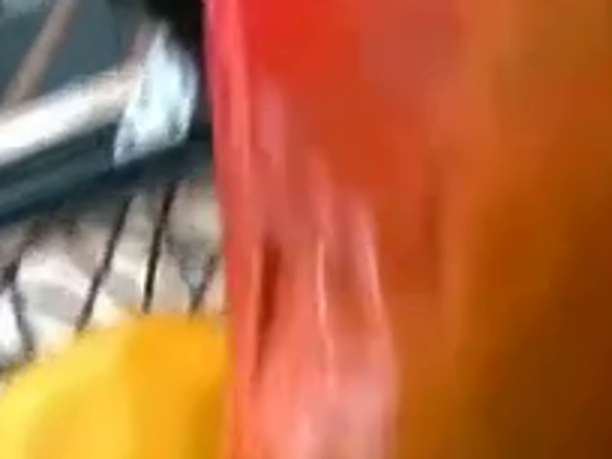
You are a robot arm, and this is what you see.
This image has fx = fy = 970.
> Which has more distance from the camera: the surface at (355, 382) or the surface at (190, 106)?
the surface at (190, 106)
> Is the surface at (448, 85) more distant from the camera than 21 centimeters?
nope
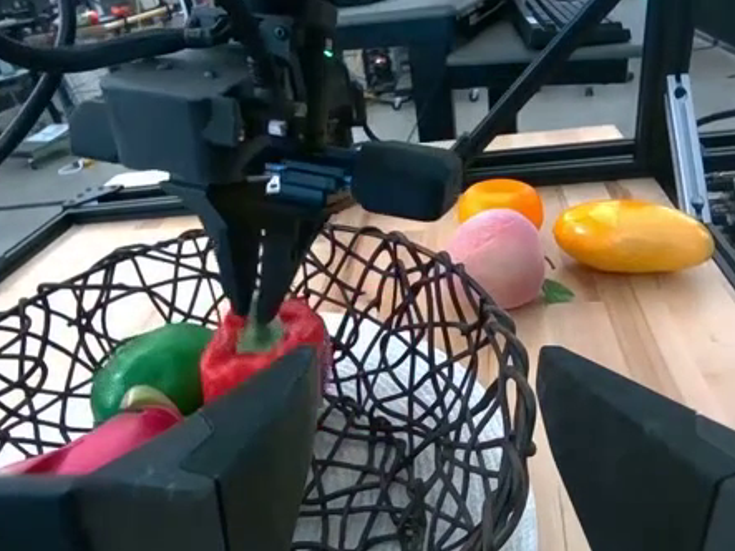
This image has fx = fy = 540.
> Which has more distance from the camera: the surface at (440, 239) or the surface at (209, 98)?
the surface at (440, 239)
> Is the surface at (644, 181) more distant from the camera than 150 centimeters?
nope
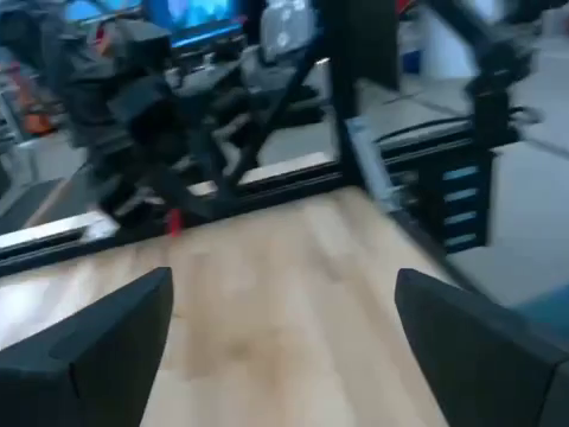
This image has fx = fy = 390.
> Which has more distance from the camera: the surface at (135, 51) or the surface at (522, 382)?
the surface at (135, 51)
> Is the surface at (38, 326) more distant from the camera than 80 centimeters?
nope
